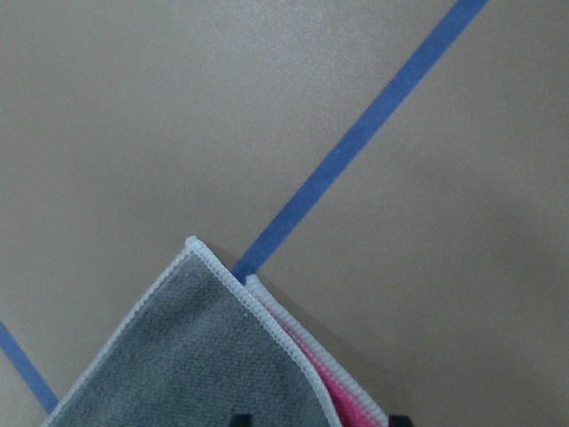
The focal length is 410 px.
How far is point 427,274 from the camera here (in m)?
0.17

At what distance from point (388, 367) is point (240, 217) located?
0.303ft

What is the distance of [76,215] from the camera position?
22.3cm

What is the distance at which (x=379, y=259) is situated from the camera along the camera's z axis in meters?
0.17

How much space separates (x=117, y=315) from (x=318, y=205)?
11.8 cm

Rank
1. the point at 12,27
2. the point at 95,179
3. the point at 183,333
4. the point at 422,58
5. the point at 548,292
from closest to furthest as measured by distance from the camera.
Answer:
the point at 548,292
the point at 422,58
the point at 183,333
the point at 95,179
the point at 12,27

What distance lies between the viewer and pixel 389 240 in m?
0.17

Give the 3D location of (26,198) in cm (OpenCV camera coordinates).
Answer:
(-14.8, -0.8, 23.5)

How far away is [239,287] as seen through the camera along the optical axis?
190mm

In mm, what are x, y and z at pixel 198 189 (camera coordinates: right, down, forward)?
(-42, -11, 203)

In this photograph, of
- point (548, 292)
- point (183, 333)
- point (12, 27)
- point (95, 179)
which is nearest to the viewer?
point (548, 292)

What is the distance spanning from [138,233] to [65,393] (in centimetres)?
9.4

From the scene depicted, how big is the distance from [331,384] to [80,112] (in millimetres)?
193

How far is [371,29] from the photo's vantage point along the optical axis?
0.604 feet

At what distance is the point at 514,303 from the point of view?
0.16 metres

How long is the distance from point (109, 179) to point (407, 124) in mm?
153

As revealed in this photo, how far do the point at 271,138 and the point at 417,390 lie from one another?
0.412 feet

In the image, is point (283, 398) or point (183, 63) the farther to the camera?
point (183, 63)

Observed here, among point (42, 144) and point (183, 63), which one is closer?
point (183, 63)

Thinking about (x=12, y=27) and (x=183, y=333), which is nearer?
(x=183, y=333)

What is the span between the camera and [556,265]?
15.6 cm

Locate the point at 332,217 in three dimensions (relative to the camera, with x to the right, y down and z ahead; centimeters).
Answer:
(2.1, 0.2, 18.2)

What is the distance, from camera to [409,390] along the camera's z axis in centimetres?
16.7
